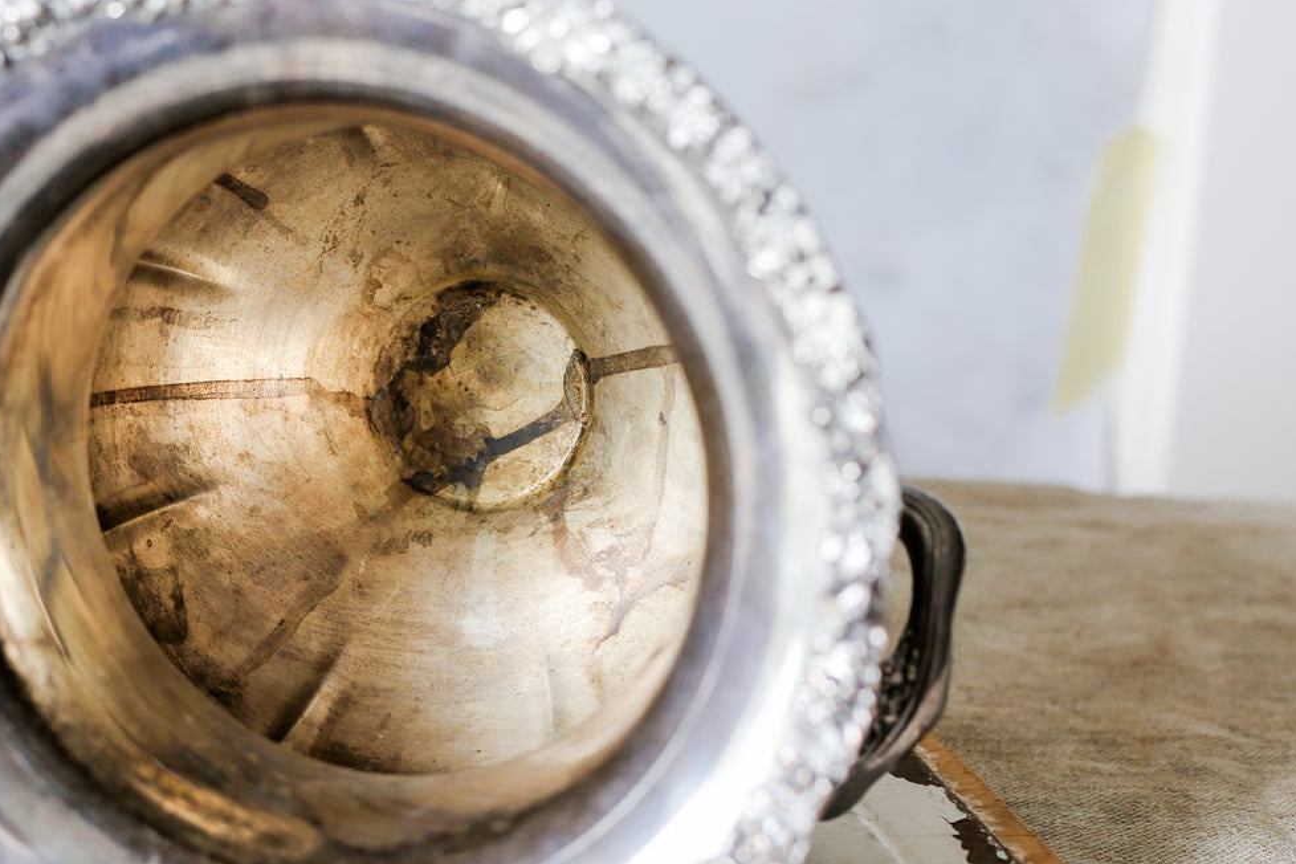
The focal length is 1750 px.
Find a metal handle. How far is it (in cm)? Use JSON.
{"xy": [915, 648], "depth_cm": 36.4}
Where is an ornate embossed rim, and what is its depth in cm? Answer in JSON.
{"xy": [542, 45], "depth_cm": 31.4}
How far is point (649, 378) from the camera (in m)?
0.48
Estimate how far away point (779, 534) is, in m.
0.32
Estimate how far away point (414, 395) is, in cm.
50.4
